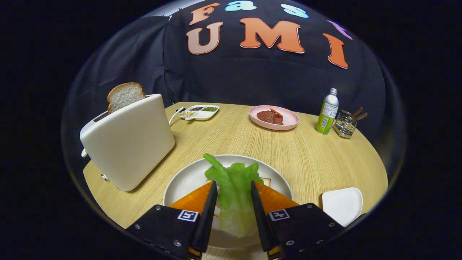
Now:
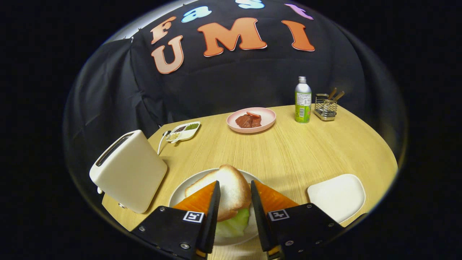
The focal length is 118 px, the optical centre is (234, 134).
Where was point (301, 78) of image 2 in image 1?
[332, 89]
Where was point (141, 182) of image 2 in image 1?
[140, 152]
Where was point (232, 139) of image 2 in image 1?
[251, 130]
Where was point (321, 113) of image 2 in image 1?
[340, 129]
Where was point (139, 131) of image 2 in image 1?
[158, 95]
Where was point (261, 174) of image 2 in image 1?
[279, 172]
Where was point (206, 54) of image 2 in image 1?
[243, 44]
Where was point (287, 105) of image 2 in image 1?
[308, 114]
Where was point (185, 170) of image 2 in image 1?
[195, 151]
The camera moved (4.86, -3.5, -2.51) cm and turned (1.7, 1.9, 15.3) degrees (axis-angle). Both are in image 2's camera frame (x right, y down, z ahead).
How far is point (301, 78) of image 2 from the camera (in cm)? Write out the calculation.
In image 1: (332, 89)
Lens distortion: too large to triangulate
Depth by eye ≈ 32.6 cm
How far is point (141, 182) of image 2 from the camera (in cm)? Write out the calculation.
In image 1: (140, 152)
Lens distortion: too large to triangulate
Depth by eye ≈ 18.7 cm
